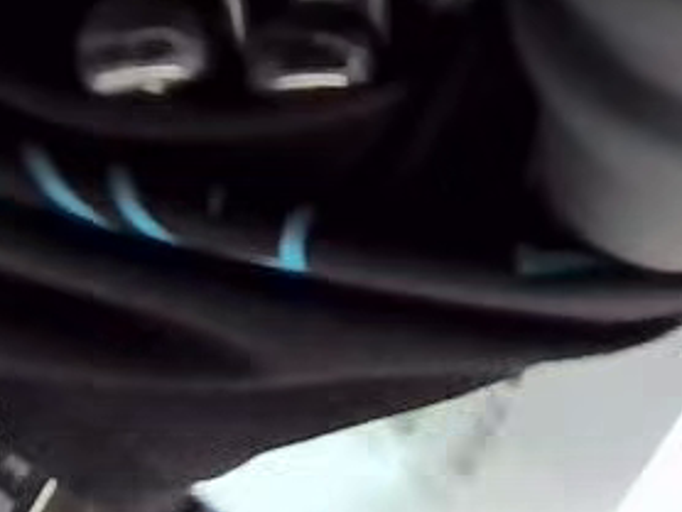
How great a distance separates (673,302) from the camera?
3.18 inches

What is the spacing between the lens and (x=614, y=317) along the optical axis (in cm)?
8.3

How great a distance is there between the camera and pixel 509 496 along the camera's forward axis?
0.168 metres

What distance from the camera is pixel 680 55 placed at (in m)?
0.057

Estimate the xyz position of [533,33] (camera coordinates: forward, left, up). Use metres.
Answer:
(0.069, -0.019, 0.022)

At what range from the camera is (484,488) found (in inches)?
6.61

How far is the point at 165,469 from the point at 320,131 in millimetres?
71

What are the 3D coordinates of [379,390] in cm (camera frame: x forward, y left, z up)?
(10.6, -0.6, -1.9)

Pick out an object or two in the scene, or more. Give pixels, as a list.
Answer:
- dark cloth (114, 285)

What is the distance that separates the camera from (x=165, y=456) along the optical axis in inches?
4.90

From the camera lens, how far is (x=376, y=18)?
0.084 metres

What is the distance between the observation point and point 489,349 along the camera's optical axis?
0.090m

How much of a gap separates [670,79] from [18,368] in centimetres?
8.0
